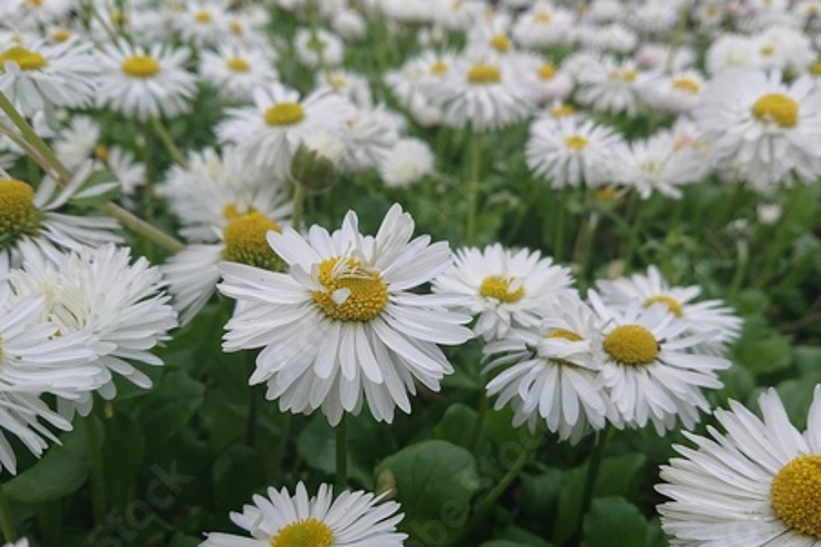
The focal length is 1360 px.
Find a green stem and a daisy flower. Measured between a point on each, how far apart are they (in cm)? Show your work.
Green stem: at (473, 184), depth ≈ 38.1 cm
Daisy flower: at (346, 318), depth ≈ 21.7 cm
Gap across the image ≈ 4.7 cm
Depth gap = 38.1 − 21.7 = 16.4 cm
Straight-line distance = √(gap across the image² + depth gap²) = √(4.7² + 16.4²) = 17.1 cm
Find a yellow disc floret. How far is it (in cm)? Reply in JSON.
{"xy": [349, 289], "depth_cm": 21.7}
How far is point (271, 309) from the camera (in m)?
0.22
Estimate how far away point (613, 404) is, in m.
0.24
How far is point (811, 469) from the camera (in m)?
0.20
